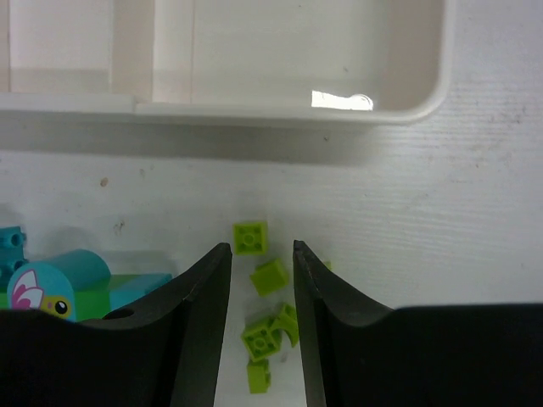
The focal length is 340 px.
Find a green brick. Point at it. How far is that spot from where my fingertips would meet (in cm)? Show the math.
Where the fingertips would meet: at (261, 249), depth ≈ 14.9 cm
Green brick: at (263, 341), depth ≈ 17.8 cm
Forward = object depth - fingertip depth = 17.8 - 14.9 = 2.9 cm
Right of the fingertips ≈ 0.0 cm
Down from the fingertips ≈ 5.3 cm
Distance = √(forward² + right² + down²) = √(2.9² + 0.0² + 5.3²) = 6.0 cm
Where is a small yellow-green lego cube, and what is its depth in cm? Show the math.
Position in the image: (251, 233)
Opposite edges: (249, 222), (251, 255)
Size in pixels = √((251 - 249)² + (255 - 222)²) = 33 px
Physical size ≈ 1.7 cm
Distance from the camera = focal length · physical size / size in pixels = 340 · 1.7 / 33 = 17.5 cm
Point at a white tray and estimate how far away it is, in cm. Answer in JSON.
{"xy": [283, 63], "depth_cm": 17.4}
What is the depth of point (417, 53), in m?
0.128
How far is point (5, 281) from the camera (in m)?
0.186
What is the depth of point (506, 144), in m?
0.165
